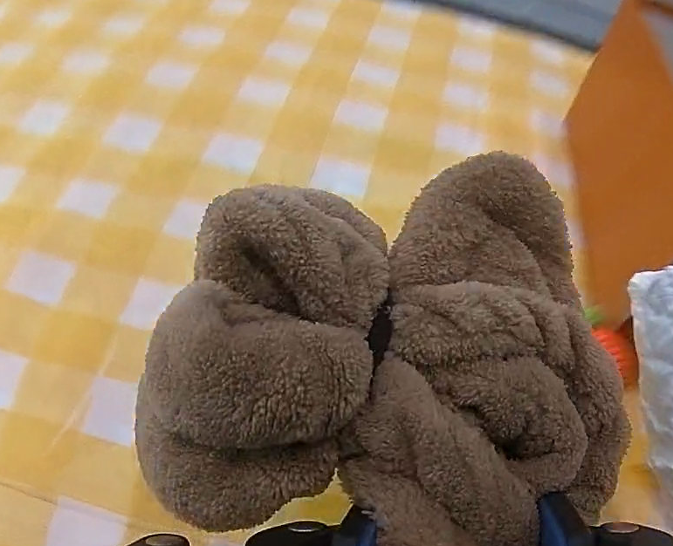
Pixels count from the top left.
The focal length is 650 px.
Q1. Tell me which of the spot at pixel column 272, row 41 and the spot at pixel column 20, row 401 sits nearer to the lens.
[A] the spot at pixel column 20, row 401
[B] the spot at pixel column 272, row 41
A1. [A]

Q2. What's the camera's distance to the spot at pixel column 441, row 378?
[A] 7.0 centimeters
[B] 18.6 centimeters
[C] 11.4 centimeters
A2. [C]

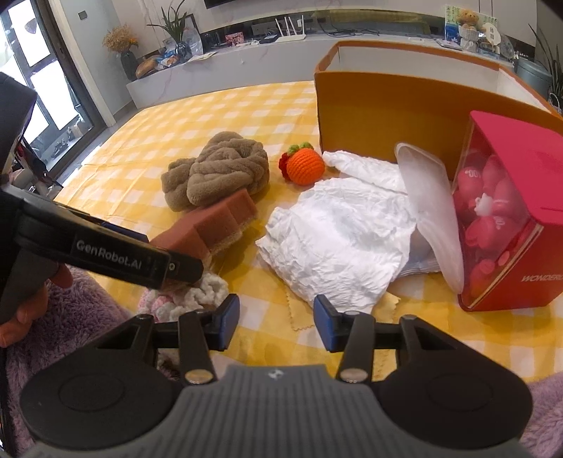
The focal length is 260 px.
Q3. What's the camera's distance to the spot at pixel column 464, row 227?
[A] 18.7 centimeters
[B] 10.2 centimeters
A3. [A]

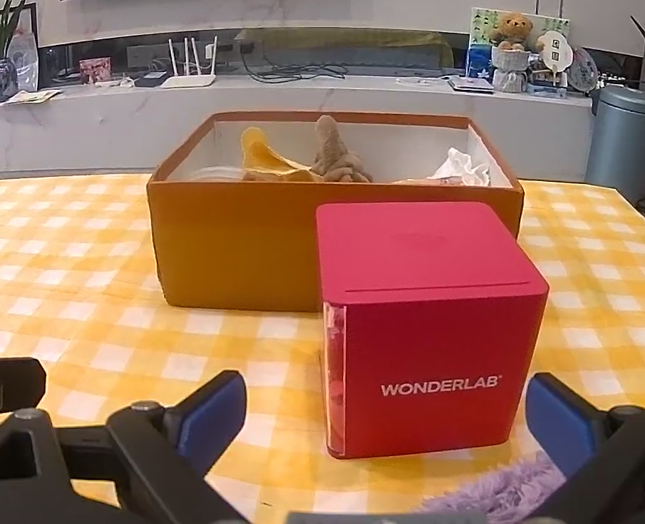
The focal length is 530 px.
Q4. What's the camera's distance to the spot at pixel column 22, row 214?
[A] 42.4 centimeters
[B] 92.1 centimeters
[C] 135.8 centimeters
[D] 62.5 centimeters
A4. [D]

